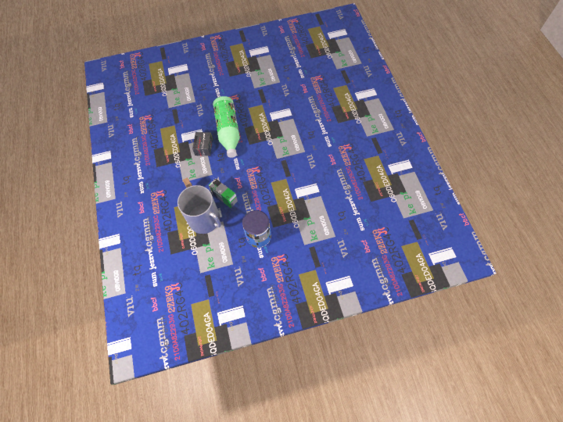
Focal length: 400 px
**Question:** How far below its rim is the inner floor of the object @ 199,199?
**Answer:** Roughly 4.6 in

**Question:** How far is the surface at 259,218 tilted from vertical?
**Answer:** Roughly 90°

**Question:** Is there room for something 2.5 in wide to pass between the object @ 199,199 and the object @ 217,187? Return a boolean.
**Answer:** False

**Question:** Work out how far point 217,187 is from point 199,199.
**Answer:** Roughly 2.6 in

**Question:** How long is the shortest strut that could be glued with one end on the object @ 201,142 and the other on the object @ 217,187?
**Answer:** Roughly 4.8 in

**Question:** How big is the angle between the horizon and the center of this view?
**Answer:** Roughly 65°

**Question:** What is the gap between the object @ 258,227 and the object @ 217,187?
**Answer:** Roughly 3.6 in

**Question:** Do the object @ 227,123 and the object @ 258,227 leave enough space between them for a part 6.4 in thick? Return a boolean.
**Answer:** True

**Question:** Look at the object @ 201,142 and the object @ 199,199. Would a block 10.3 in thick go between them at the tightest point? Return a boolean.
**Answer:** False

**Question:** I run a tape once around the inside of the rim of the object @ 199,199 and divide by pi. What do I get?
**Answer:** Roughly 3.6 in

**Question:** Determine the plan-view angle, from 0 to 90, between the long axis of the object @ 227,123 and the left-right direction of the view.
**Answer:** Roughly 79°

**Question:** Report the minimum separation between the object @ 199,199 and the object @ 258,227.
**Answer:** Roughly 2.7 in

